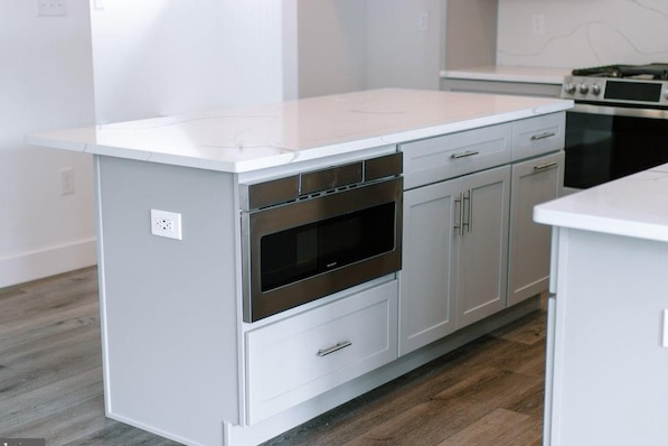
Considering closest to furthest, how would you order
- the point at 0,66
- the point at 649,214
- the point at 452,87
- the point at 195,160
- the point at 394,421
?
1. the point at 649,214
2. the point at 195,160
3. the point at 394,421
4. the point at 0,66
5. the point at 452,87

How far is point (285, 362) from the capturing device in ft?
9.22

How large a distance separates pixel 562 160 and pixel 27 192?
2515 millimetres

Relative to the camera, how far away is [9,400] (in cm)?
325

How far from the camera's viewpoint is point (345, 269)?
9.80 ft

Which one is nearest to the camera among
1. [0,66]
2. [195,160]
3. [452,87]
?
[195,160]

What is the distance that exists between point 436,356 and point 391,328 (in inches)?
19.4

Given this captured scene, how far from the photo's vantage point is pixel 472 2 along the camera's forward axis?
18.2 ft

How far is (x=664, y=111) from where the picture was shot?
15.0 feet

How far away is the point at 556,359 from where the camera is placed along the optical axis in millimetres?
2197

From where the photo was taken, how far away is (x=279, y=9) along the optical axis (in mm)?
5933

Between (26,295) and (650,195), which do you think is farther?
(26,295)

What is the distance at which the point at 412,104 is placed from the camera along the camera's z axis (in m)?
3.85

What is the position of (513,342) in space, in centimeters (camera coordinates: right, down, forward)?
(73, 48, 385)

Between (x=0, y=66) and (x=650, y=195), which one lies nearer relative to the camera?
(x=650, y=195)

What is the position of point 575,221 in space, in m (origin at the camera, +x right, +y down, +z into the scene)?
(0.52, 0.00, 2.04)

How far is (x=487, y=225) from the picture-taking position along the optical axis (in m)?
3.69

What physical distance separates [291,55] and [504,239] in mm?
2249

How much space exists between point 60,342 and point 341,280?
1.43 metres

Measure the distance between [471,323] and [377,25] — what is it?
275 cm

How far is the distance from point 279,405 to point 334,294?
0.39m

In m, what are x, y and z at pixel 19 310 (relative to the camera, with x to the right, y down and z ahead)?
(-1.39, 0.39, 4.19)

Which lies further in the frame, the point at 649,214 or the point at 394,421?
the point at 394,421
